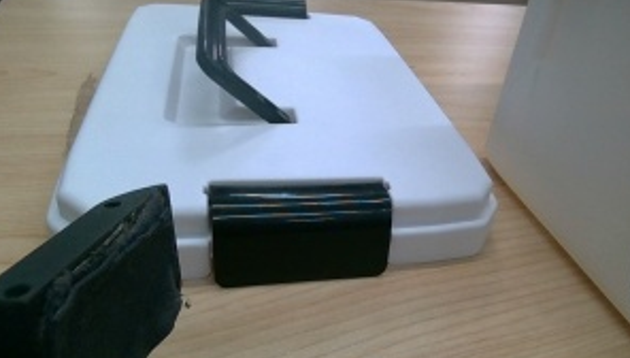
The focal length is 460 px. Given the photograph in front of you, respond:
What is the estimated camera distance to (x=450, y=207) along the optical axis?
7.15 inches

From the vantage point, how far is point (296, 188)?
0.586 ft

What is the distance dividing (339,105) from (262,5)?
140 millimetres

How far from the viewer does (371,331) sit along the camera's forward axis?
0.160 metres

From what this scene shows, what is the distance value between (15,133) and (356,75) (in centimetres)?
17.7

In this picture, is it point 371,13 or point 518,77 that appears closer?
point 518,77

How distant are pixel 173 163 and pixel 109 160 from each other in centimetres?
2.3

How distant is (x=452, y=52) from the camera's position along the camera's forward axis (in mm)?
401

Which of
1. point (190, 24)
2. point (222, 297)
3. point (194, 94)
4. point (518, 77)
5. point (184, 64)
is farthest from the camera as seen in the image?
point (190, 24)

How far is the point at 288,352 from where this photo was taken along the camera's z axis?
0.151 metres

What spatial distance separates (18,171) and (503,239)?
0.220 metres

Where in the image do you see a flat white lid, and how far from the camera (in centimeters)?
[279,120], 21.7 centimeters

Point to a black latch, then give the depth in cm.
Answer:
(296,233), 16.9 cm

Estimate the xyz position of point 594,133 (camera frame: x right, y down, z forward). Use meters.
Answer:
(0.113, -0.019, 0.177)

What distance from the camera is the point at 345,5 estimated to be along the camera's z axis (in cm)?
48.1

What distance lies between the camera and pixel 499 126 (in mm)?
237

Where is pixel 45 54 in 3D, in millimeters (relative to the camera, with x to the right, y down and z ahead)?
(-174, -81, 319)

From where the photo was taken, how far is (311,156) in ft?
0.644

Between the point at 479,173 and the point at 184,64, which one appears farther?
the point at 184,64
